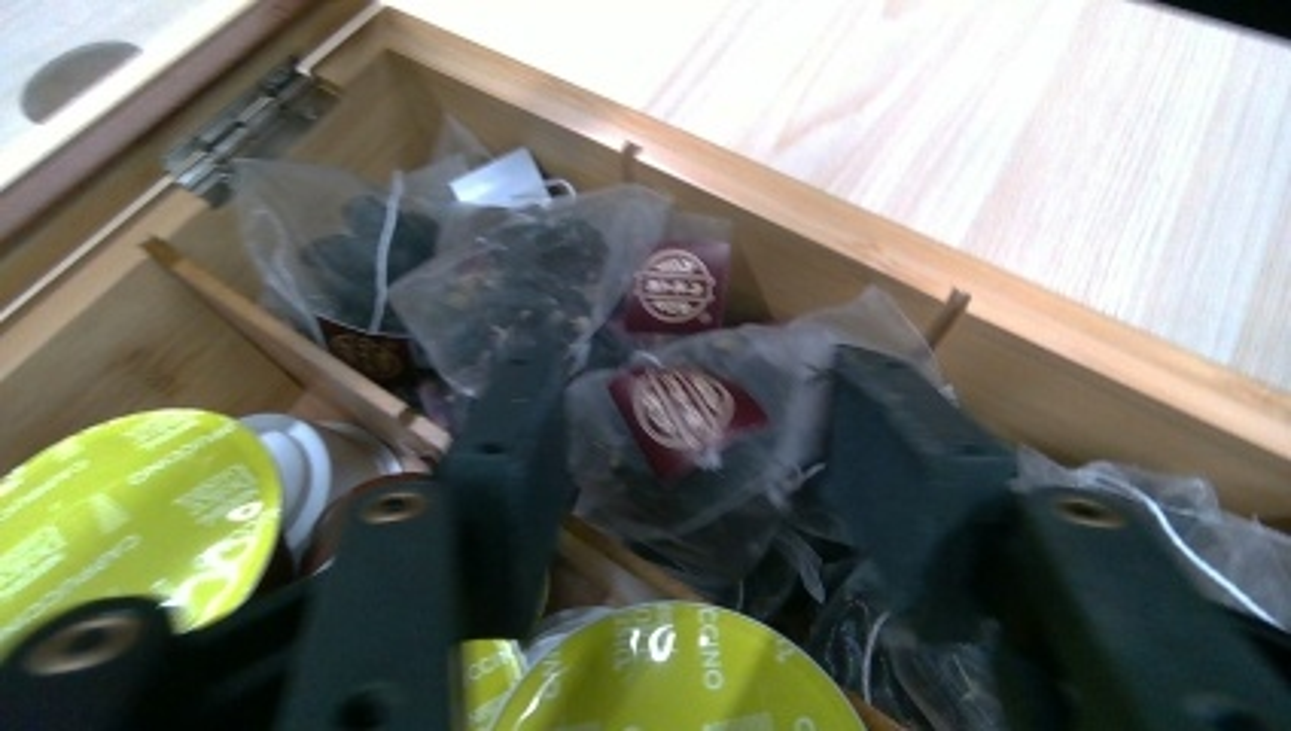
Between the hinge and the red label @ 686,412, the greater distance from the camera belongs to the hinge.
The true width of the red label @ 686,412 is 1.8 centimetres.
